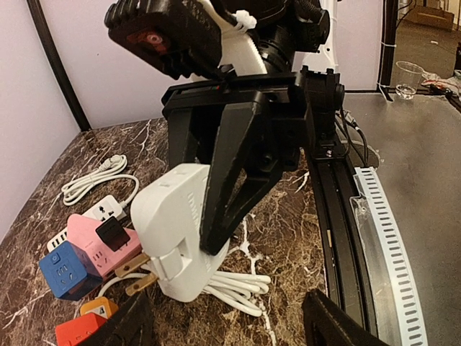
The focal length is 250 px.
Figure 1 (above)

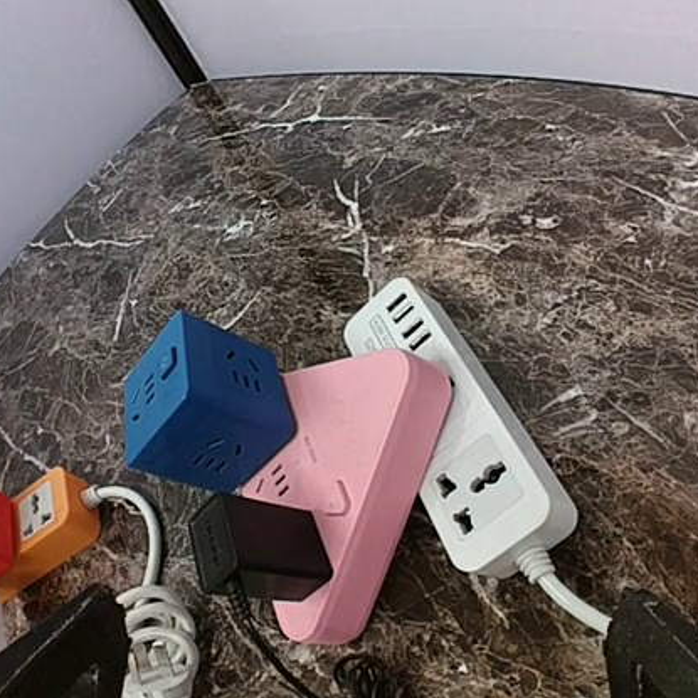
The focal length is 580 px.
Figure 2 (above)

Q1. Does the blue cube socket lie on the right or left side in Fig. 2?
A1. Left

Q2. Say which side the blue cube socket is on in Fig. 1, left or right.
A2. Left

